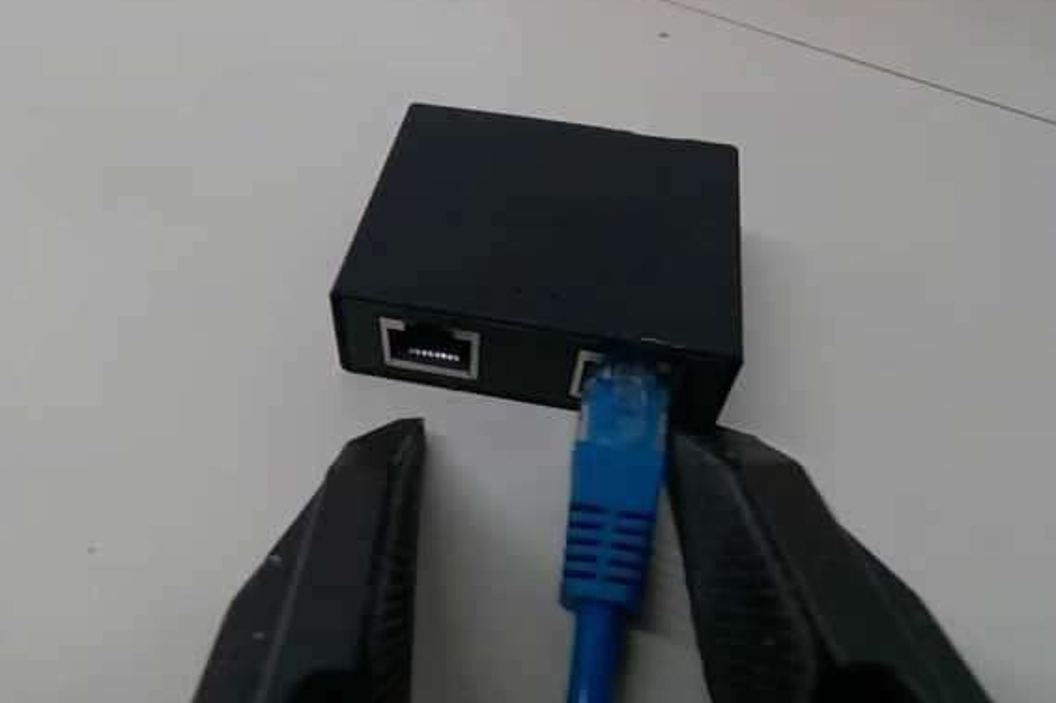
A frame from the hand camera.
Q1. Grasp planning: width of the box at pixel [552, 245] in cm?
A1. 5.2

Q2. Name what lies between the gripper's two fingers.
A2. a blue Ethernet cable's plug end

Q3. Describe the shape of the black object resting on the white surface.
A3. It is a flat, rectangular box shape.

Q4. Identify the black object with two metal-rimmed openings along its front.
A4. It is a network device with two Ethernet ports.

